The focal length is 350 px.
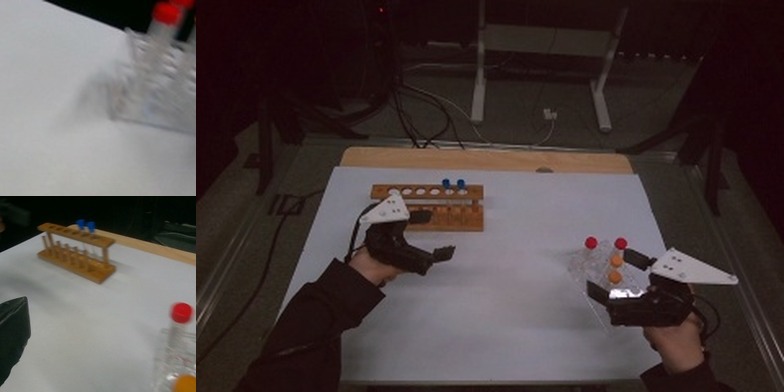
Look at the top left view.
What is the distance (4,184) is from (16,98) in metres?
0.124

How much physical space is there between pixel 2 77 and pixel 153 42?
0.569 feet

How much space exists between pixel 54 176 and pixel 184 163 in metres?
0.139

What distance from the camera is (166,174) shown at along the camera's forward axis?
0.349 m

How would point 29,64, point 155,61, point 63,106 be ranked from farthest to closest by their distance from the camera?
point 29,64, point 63,106, point 155,61

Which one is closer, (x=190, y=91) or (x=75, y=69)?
(x=190, y=91)

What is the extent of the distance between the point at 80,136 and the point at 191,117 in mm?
133

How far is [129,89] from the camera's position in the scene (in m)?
0.378

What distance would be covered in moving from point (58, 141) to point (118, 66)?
0.190 metres

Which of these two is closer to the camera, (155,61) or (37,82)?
(155,61)

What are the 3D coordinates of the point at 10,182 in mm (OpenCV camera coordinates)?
(-74, 72, 283)

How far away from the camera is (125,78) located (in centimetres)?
47.5

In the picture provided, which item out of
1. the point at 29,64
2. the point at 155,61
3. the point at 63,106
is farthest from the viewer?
the point at 29,64

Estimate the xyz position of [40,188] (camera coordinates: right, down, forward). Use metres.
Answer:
(-0.048, 0.077, 0.288)

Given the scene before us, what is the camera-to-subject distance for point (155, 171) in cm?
34.7

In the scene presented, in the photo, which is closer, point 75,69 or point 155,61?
point 155,61

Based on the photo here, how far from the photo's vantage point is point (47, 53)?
0.475 meters

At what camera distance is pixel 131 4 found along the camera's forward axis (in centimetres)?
110.3

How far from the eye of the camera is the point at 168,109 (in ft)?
1.335

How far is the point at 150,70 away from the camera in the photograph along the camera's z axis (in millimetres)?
364

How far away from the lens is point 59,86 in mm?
420

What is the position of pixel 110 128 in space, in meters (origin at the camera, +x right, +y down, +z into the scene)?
(0.012, 0.033, 0.383)

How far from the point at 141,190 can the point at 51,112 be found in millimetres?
124
